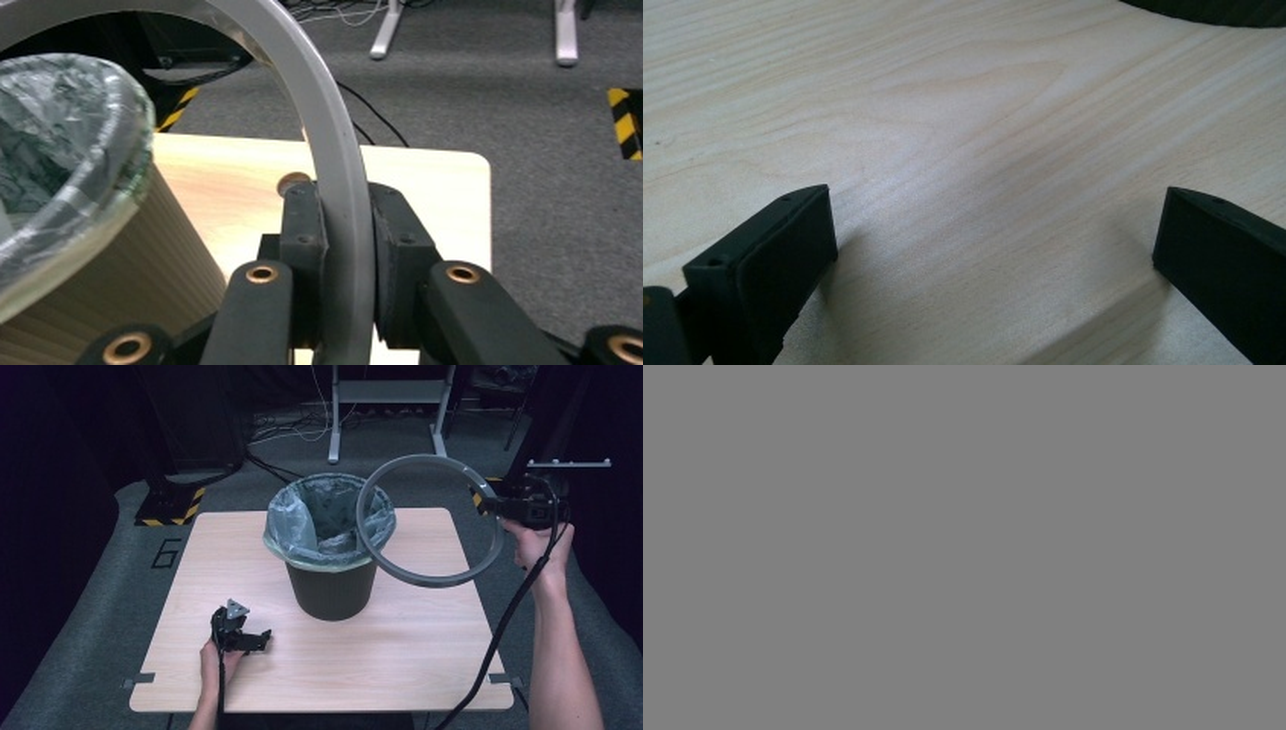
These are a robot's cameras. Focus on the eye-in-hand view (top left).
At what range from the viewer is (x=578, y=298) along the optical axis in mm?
990

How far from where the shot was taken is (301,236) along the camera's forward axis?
80 millimetres

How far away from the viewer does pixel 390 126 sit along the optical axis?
58.16 inches

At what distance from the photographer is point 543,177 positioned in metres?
1.227

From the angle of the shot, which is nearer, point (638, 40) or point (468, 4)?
point (638, 40)

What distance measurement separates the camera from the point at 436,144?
138.6 centimetres

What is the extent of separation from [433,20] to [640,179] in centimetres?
113.8

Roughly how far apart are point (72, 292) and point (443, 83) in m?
1.573

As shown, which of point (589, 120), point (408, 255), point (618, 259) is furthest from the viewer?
point (589, 120)

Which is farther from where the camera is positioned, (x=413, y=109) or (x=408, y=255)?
(x=413, y=109)

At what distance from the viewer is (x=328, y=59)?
1834 mm

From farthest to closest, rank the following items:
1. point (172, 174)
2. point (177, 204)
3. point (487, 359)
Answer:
1. point (172, 174)
2. point (177, 204)
3. point (487, 359)

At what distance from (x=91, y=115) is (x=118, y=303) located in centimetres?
15.5

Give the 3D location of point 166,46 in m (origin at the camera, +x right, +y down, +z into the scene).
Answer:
(-0.745, -0.647, 1.810)

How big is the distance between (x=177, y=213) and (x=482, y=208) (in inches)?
13.56

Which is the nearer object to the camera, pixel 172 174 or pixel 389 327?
pixel 389 327

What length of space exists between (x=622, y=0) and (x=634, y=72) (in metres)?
0.518

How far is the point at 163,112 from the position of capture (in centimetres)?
176.6

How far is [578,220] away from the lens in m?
1.119

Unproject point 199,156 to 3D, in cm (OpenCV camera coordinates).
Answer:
(-19.4, -4.1, 60.2)

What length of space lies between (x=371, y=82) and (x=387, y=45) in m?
0.241

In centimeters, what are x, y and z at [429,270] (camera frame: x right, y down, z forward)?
(2.1, 1.7, 7.7)

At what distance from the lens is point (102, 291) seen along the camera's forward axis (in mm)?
249
